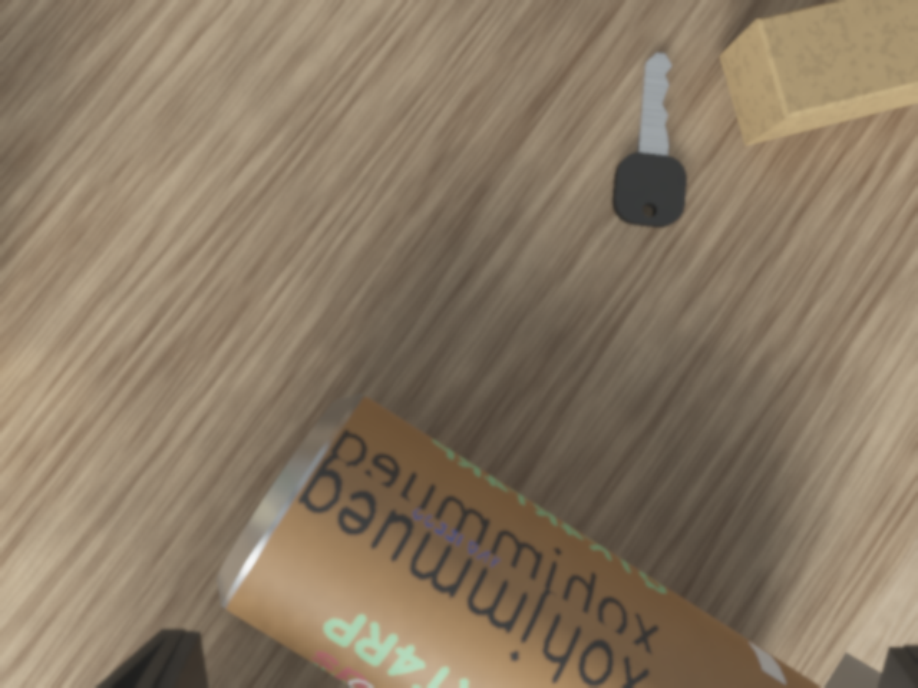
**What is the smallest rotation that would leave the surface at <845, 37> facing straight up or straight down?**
0 deg.

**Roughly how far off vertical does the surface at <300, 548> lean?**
85 deg.

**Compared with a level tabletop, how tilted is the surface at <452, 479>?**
58 deg.

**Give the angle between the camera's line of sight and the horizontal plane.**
84 deg.

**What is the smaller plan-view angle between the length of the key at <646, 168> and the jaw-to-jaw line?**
86 deg.

